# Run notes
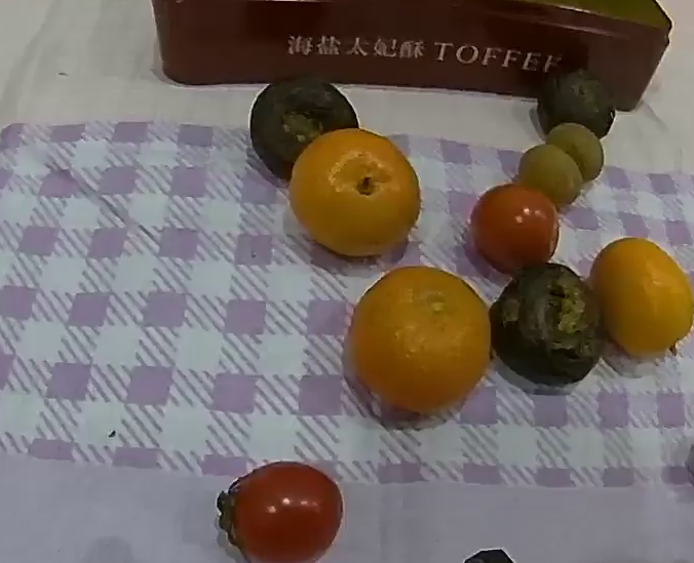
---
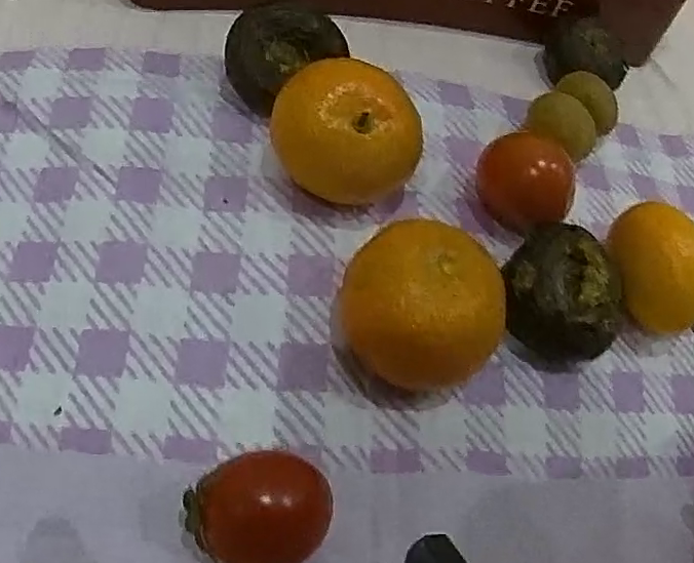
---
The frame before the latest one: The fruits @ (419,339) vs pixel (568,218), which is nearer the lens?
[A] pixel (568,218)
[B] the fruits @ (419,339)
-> B
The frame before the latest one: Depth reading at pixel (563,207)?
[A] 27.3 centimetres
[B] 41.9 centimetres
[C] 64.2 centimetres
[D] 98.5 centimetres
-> A
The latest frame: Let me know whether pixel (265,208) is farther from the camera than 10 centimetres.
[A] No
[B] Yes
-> B
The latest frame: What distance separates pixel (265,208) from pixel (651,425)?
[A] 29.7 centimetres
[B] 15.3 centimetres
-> B
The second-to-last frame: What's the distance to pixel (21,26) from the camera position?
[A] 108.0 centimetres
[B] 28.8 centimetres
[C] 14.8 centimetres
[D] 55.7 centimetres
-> B
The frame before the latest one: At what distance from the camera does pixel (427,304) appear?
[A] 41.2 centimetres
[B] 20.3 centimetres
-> B
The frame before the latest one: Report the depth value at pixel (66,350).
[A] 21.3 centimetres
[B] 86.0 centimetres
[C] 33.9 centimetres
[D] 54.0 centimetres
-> A
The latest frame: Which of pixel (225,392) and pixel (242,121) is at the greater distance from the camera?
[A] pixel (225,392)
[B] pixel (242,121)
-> B
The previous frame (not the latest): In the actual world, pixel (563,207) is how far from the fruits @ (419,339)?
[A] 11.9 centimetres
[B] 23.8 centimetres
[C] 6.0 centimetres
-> A
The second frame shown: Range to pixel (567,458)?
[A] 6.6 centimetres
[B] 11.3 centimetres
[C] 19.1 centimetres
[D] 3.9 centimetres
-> C
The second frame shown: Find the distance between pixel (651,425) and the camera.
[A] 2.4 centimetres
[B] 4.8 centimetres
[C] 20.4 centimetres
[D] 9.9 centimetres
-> C
